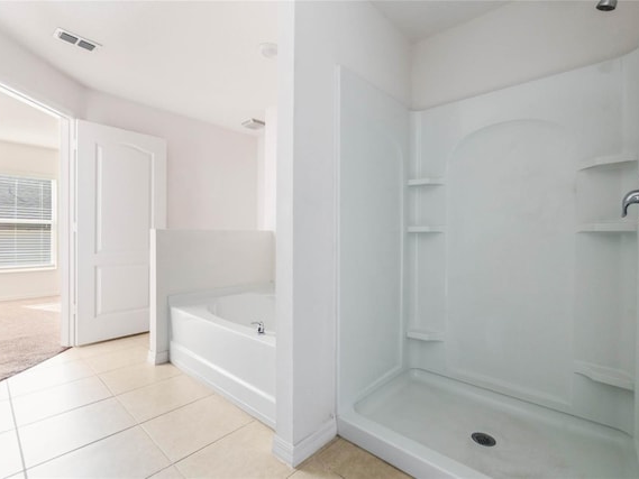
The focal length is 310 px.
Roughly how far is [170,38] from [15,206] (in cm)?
482

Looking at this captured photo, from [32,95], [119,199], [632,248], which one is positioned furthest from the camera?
[119,199]

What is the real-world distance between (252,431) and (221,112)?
3.29 meters

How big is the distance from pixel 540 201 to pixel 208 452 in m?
2.15

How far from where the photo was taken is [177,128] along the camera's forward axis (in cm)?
378

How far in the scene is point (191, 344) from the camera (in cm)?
233

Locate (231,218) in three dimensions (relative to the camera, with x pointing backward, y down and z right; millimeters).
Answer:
(-4319, -289, -1182)

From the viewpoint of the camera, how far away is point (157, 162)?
346 centimetres

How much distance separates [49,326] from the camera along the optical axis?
142 inches

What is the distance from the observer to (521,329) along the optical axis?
1.78 metres

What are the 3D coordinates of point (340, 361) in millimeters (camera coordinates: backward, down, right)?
(-1641, 640, 114)

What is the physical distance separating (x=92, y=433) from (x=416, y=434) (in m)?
1.64

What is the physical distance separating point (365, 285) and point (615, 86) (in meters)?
1.57

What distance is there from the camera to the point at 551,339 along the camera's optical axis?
167 cm

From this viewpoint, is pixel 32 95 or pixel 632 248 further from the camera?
pixel 32 95

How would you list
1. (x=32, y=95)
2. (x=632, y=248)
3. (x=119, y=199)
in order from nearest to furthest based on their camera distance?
(x=632, y=248) → (x=32, y=95) → (x=119, y=199)

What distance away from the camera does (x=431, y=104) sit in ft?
7.01

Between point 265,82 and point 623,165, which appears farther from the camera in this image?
point 265,82

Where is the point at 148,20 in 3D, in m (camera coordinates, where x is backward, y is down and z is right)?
(-2.11, -1.44, -1.12)

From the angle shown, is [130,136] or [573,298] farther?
[130,136]

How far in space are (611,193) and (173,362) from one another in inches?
120

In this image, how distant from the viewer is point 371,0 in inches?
71.7

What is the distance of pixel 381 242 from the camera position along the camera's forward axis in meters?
1.92
